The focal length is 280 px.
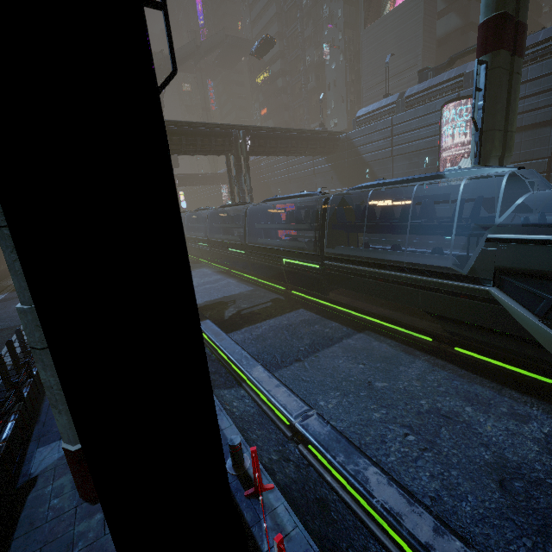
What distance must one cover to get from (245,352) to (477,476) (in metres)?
6.97

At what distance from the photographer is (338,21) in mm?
43844

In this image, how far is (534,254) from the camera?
22.0ft

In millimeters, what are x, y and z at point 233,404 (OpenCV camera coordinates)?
(-1230, 3714, 7949)

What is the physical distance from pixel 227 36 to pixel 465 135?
2250 inches

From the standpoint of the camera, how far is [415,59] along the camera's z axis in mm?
34250

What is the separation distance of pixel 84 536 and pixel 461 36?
4921cm

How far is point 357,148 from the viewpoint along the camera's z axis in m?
31.0

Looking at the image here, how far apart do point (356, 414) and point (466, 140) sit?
24557mm

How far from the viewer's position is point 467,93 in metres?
21.4

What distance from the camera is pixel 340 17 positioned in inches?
1716

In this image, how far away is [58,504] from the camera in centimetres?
484

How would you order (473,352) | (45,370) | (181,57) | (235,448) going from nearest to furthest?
(45,370)
(235,448)
(473,352)
(181,57)

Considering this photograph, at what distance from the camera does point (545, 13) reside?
2096 inches

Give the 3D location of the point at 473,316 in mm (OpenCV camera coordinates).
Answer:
(5874, 1195, 8227)

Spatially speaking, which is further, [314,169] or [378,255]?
[314,169]

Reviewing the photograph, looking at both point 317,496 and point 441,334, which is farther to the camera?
point 441,334

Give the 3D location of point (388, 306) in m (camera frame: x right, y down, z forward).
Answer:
(5.56, 1.51, 13.63)

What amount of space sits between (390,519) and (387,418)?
3.15m

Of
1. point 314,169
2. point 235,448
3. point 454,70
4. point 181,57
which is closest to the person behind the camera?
point 235,448

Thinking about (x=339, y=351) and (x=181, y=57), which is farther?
(x=181, y=57)

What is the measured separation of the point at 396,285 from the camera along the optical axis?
400 inches

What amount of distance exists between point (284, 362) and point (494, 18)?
46.1 feet
